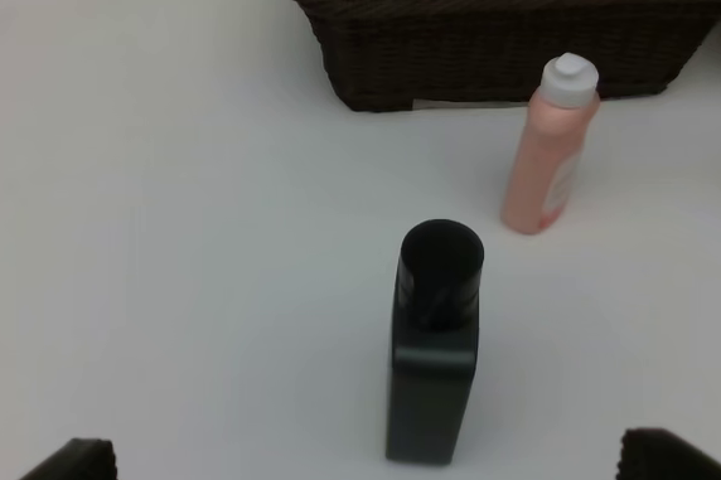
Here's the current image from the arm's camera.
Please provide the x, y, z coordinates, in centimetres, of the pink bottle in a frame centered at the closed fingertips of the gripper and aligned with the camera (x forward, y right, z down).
(25.8, 10.5, -11.3)

